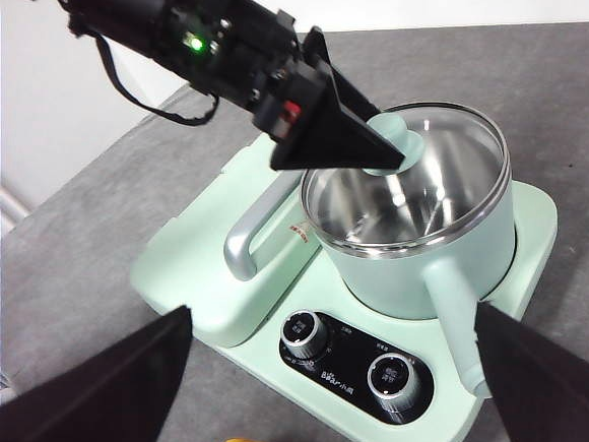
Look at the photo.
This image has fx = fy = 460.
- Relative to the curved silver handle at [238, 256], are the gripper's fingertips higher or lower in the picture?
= lower
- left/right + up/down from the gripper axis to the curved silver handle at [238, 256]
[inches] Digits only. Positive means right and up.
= [-3.2, -4.1]
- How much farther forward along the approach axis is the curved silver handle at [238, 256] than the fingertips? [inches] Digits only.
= 9.5
